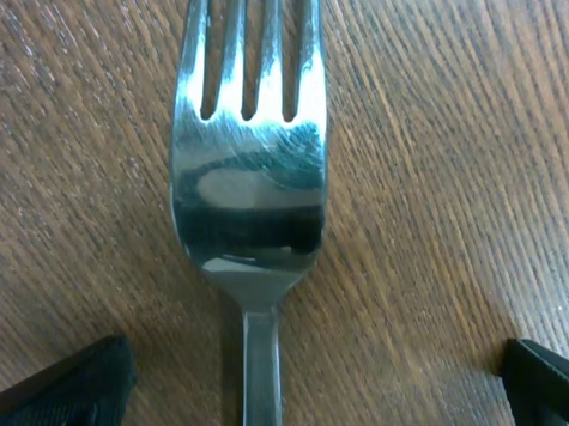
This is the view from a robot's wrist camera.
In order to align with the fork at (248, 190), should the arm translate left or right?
left
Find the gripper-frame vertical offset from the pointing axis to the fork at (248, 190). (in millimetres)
up: 45
